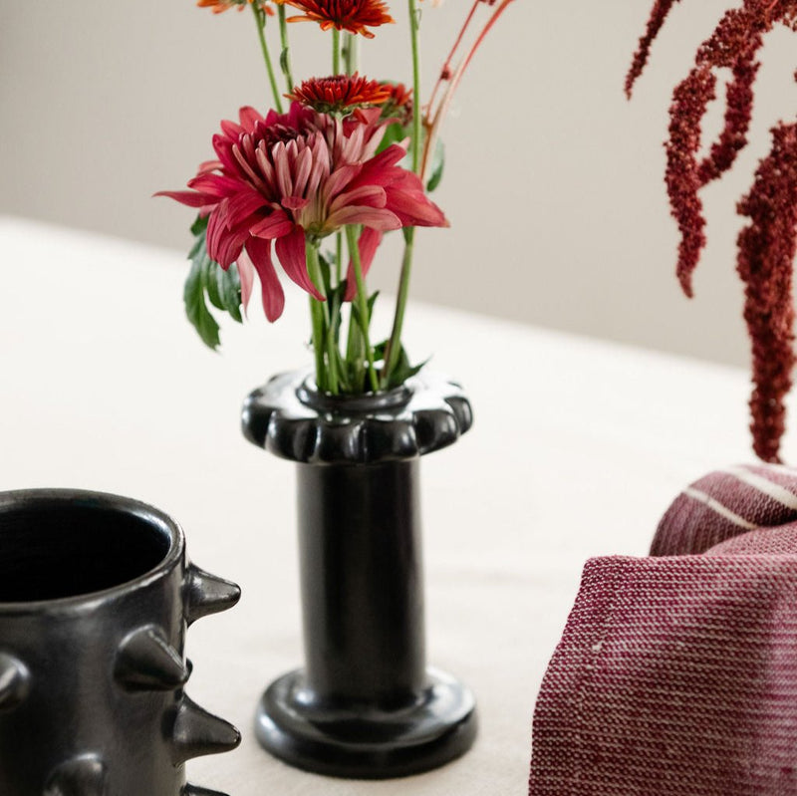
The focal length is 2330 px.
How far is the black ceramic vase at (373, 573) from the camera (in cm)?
91.8
